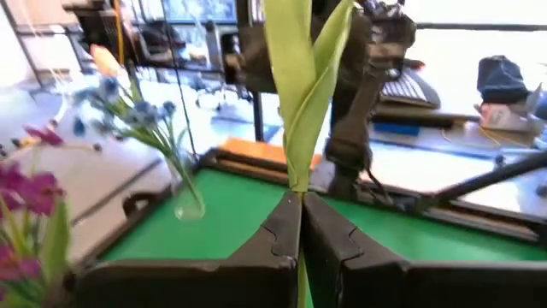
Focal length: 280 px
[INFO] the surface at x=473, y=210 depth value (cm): 54.1
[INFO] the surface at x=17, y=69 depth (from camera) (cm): 379.5
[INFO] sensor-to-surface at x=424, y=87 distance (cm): 93.7
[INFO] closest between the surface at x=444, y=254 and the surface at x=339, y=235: surface at x=339, y=235
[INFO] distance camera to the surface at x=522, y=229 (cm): 49.7
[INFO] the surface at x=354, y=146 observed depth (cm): 51.8
